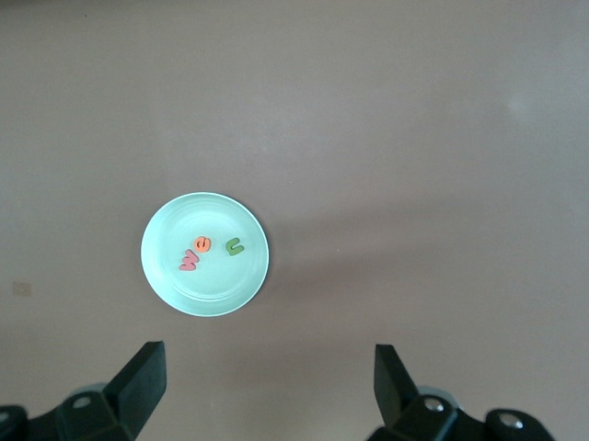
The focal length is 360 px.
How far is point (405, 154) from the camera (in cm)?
55.9
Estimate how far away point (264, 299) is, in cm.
59.0
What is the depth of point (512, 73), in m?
0.543
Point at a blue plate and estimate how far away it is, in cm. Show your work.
Pixel: (205, 254)
Edge pixels: (141, 254), (268, 254)
Apparent size = 268 − 141 = 127 px
Real size ≈ 19.9 cm
Depth = focal length × real size ÷ apparent size = 360 × 19.9 ÷ 127 = 56.4 cm
